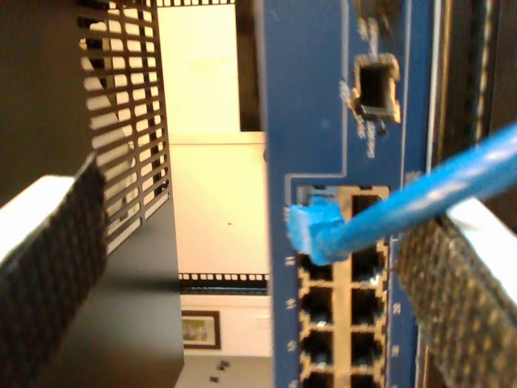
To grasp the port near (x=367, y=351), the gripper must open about 1.2cm.
